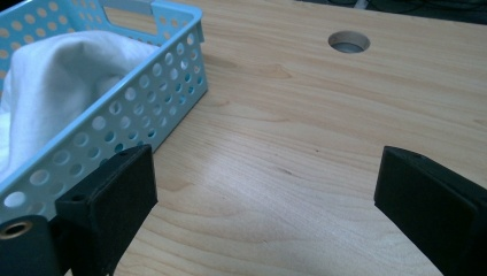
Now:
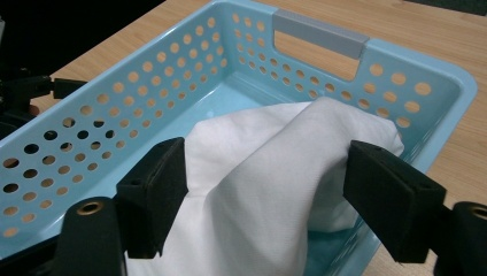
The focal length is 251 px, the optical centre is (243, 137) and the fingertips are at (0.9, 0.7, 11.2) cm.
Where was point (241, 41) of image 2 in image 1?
[86, 22]
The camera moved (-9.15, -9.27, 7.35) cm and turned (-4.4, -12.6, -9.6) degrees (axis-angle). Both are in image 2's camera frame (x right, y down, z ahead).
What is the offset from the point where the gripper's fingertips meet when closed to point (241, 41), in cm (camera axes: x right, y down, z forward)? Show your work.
Match in image 1: (86, 22)
Lens distortion: small
Corrected for the turn = (86, 22) rotated by (4.4, 12.6, 9.6) degrees = (171, -9)
Disparity in x = 171 − 241 = -70 px
Pixels from centre = 171 − 243 = -72 px
Depth = (focal length × move right − pixels from centre × move ahead) / disparity = (251 × (-9.15) − (-72) × 7.35) / (-70) = (-2296.65 − (-529.2)) / (-70) = -1767.45 / (-70) = 25.2 cm
Right of the camera = (x − centre x) × depth / focal length = (241 − 243) × 25.2 / 251 = -0.2 cm
Down from the camera = (y − centre y) × depth / focal length = (41 − 137) × 25.2 / 251 = -9.6 cm
Offset = (right, down, depth) − fingertips = (-0.2, -9.6, 25.2) − (0.9, 0.7, 11.2) = (-1.1, -10.3, 14.0) cm
Is that point where the fingertips would close? no
